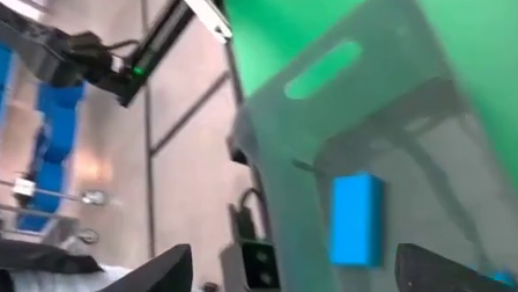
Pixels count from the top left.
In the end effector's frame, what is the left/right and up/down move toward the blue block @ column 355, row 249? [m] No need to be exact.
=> It's 0.05 m right and 0.06 m down in the gripper's frame.
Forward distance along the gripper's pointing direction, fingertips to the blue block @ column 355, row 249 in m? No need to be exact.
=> Still 0.12 m.
